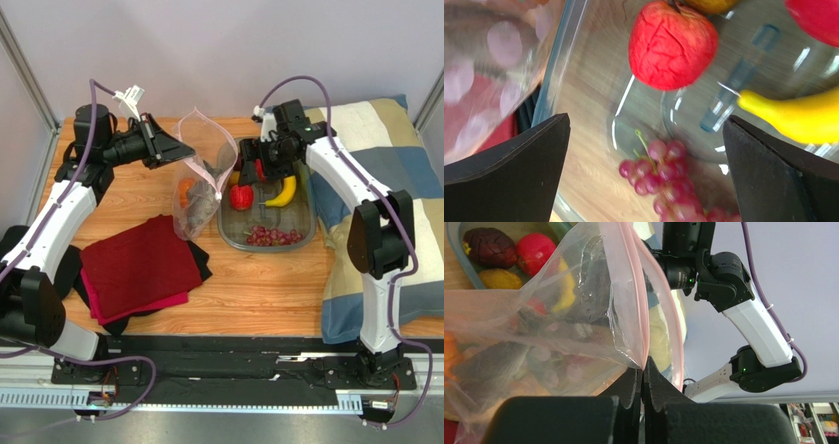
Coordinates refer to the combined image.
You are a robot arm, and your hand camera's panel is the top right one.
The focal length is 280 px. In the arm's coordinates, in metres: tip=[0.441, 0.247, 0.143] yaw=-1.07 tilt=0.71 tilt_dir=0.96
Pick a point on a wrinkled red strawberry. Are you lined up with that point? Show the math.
Wrinkled red strawberry: at (672, 43)
Where the gripper would land if lowered straight down: (678, 90)
Gap right in the picture ~ -0.001 m
Gap up in the picture ~ 0.035 m
Picture right, in the arm's axes = (cos(yaw), sin(yaw)) = (cos(-1.07), sin(-1.07)) = (0.480, -0.877)
Picture up, in the arm's axes = (-sin(yaw), cos(yaw)) = (0.877, 0.480)
Move = gap right * picture right + gap up * picture up = -0.001 * (0.480, -0.877) + 0.035 * (0.877, 0.480) = (0.030, 0.018) m
Goal = tip + move = (0.441, 0.247) + (0.030, 0.018) = (0.471, 0.265) m
Length of the move = sqrt(0.030**2 + 0.018**2) = 0.035 m
Lined up (within 0.02 m)? 0.035 >= 0.02, so no
